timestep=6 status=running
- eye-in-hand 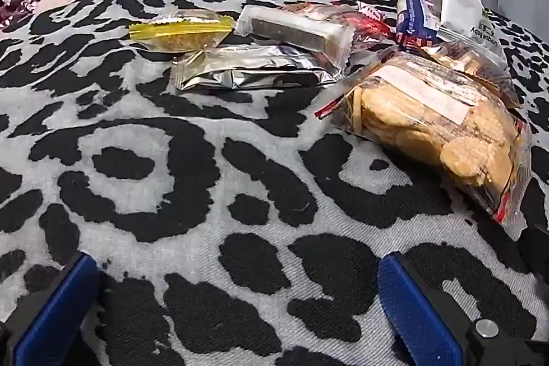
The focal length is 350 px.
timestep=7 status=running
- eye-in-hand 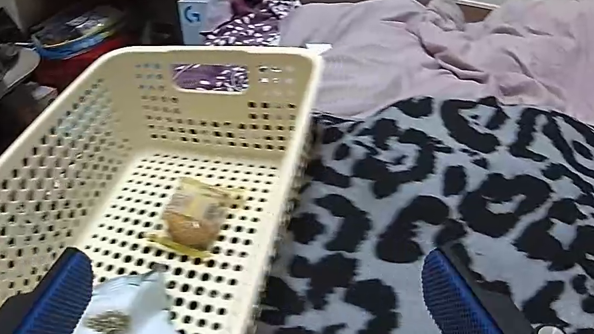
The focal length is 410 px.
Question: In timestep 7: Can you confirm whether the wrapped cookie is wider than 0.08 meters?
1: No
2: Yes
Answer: 1

